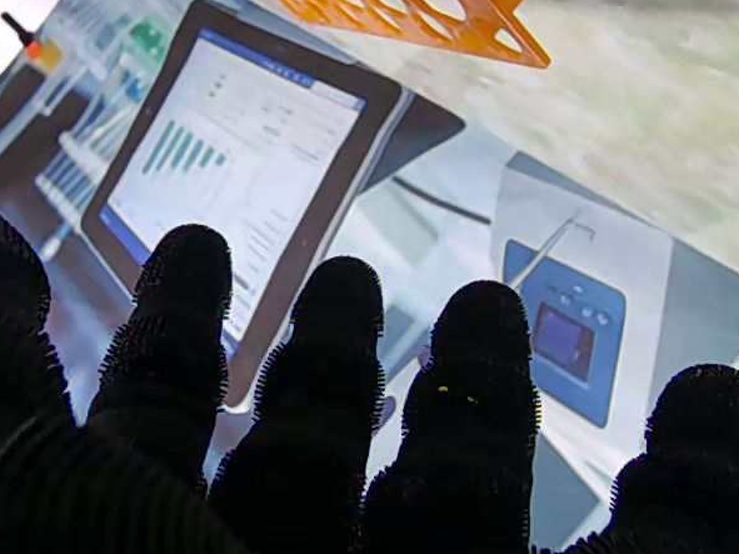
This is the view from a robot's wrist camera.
[request] Looking at this photo, what's the depth of the surface at 71,171, in cm? Number only.
[reply] 88.8
[request] The surface at 39,216 is how far from the camera, in cm? Number only.
[reply] 88.5
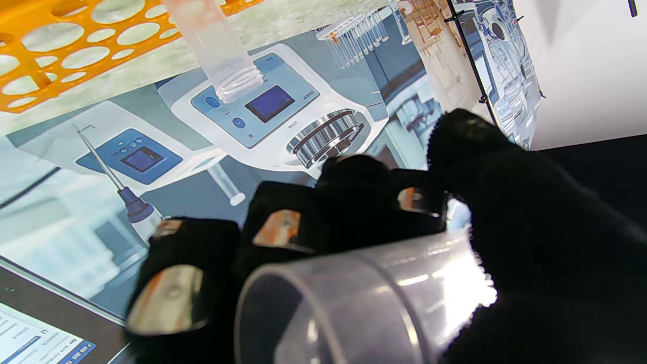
[request] Looking at this photo, what's the depth of the surface at 363,73, in cm? Number only.
[reply] 103.5
[request] The surface at 8,285 is how far from the camera, in cm? Number only.
[reply] 37.3
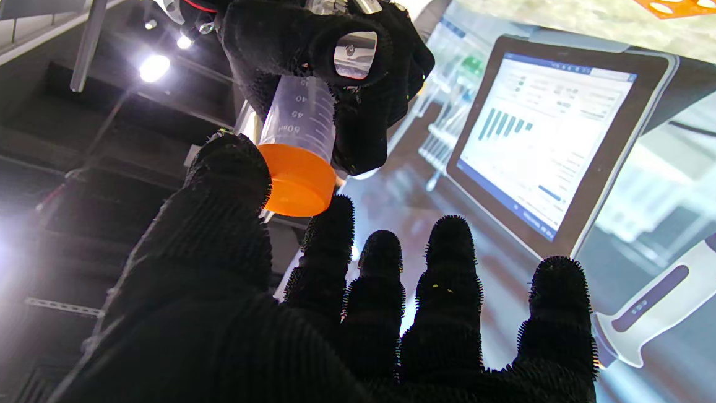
[request] Looking at this photo, what's the depth of the surface at 660,53, in cm? Number only.
[reply] 53.3
[request] The surface at 119,231 is how far from the camera, in cm? Number only.
[reply] 342.6
